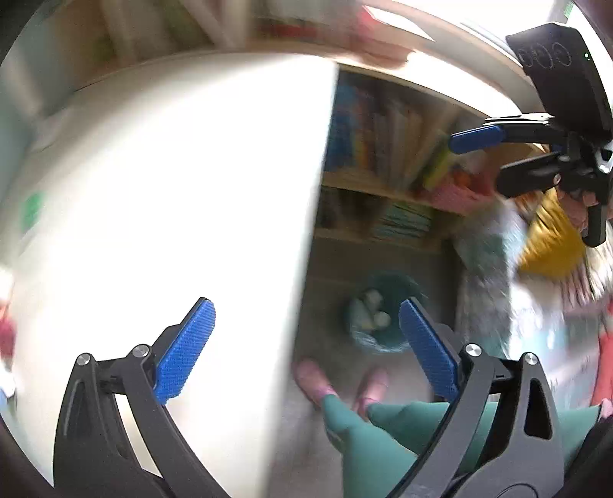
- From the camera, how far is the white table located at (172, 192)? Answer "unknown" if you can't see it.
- About 17.9cm.
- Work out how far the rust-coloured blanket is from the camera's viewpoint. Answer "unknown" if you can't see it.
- unknown
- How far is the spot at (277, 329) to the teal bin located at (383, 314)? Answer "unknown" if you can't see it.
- Around 73.3cm, point to point.
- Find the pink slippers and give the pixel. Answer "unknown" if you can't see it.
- (314, 379)
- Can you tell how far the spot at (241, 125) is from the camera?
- Somewhere near 21.2cm.
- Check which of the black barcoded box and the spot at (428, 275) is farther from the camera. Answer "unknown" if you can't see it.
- unknown
